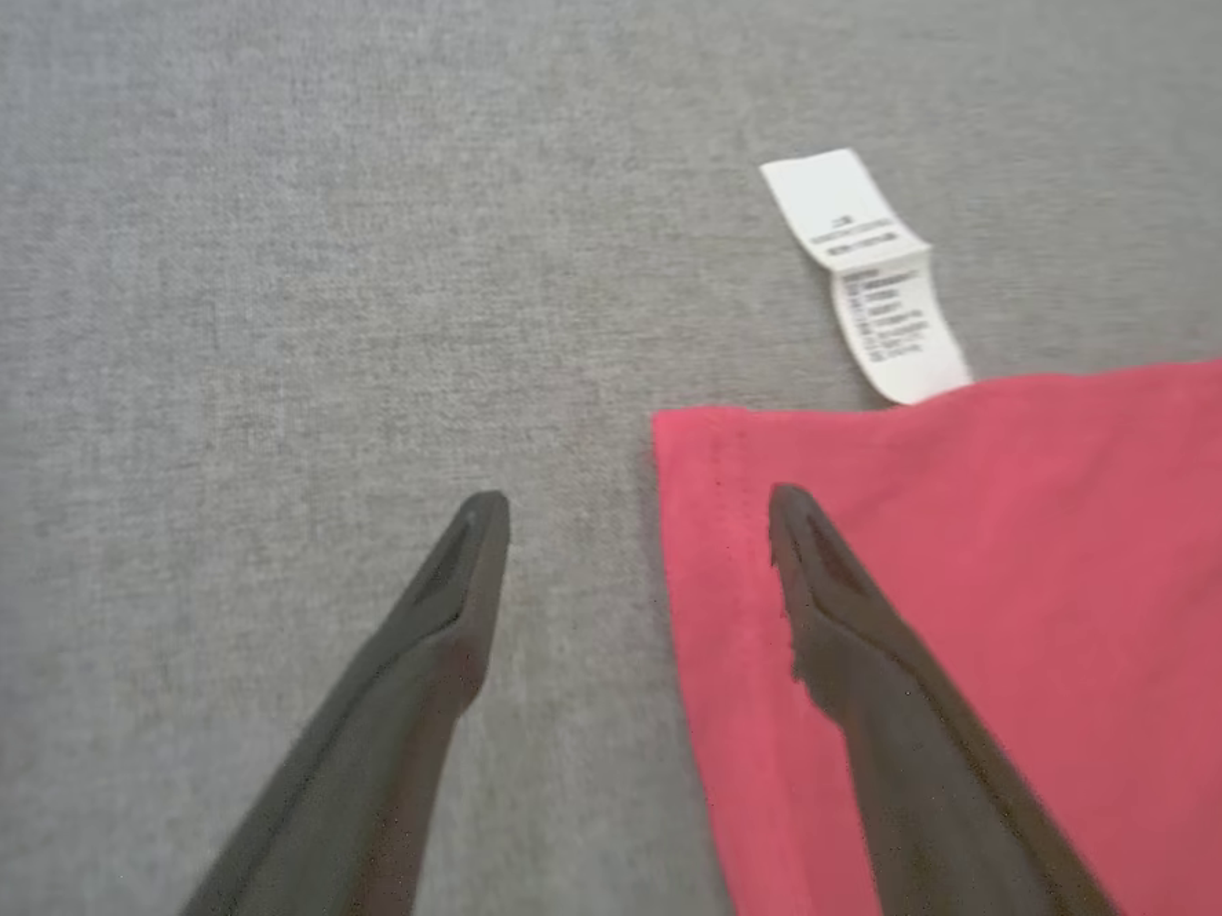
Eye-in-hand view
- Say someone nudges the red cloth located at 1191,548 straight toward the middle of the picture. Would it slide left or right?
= left
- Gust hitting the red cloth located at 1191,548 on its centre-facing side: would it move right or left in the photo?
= right
